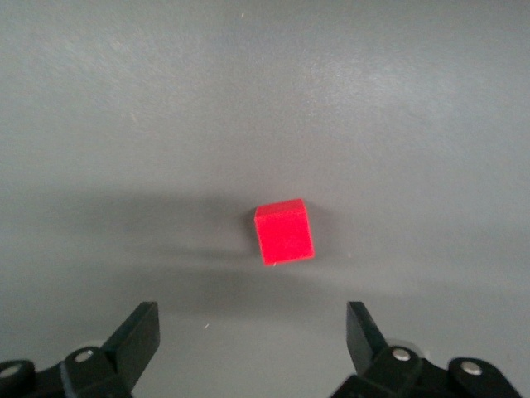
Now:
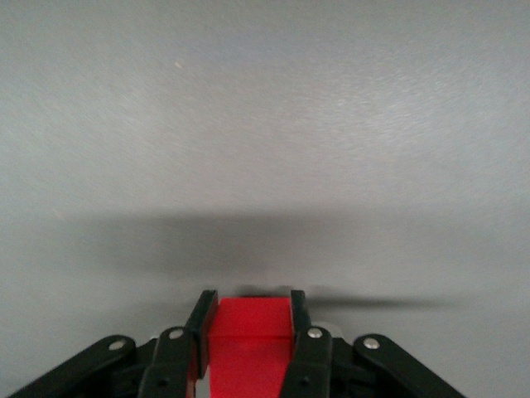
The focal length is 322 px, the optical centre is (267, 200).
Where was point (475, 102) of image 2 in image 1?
[440, 74]
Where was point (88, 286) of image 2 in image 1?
[152, 172]
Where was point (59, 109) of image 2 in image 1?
[146, 34]
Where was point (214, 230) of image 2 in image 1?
[253, 140]
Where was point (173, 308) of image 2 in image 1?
[215, 194]
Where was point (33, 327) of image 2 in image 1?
[104, 199]
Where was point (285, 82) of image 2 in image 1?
[317, 40]
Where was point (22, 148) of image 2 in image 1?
[113, 60]
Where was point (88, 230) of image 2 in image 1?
[157, 130]
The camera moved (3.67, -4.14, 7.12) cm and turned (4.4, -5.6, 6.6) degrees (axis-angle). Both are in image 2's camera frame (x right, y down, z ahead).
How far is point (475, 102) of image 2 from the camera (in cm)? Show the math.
In image 1: (440, 74)
Lens distortion: small
Corrected for the turn = (440, 74) rotated by (-4.4, 5.6, -6.6) degrees = (462, 74)
Disparity in y = 74 - 102 = -28 px
Pixels from centre = 74 - 200 = -126 px
Depth = (focal length × move down - pixels from centre × move ahead) / disparity = (322 × (-4.14) - (-126) × 7.12) / (-28) = (-1333.08 - (-897.12)) / (-28) = -435.96 / (-28) = 15.6 cm
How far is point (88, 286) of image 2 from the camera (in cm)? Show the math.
In image 1: (152, 172)
Lens distortion: small
Corrected for the turn = (152, 172) rotated by (-4.4, 5.6, -6.6) degrees = (186, 208)
Disparity in x = 186 - 88 = 98 px
Pixels from centre = 186 - 267 = -81 px
Depth = (focal length × move right - pixels from centre × move ahead) / disparity = (322 × 3.67 - (-81) × 7.12) / 98 = (1181.74 - (-576.72)) / 98 = 1758.46 / 98 = 17.9 cm
